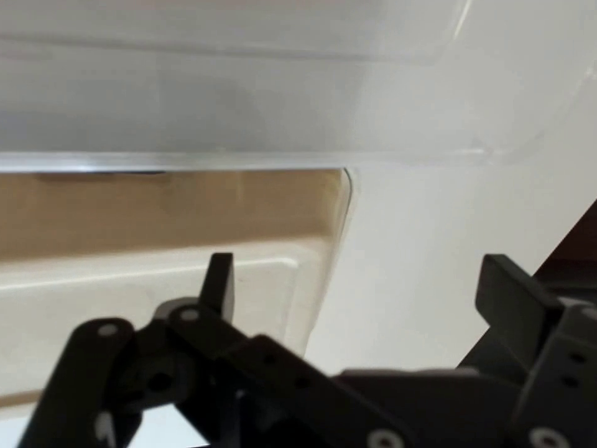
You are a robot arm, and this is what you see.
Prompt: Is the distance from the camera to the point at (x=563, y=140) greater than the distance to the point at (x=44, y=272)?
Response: Yep

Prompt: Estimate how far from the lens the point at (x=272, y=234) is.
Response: Its depth is about 19.0 cm.

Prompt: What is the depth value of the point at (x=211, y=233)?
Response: Roughly 18.1 cm from the viewpoint.

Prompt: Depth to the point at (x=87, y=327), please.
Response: 10.4 cm or so.

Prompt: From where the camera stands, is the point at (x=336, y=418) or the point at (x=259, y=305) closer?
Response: The point at (x=336, y=418).

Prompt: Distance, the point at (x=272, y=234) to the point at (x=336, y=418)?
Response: Straight line: 12.0 cm.

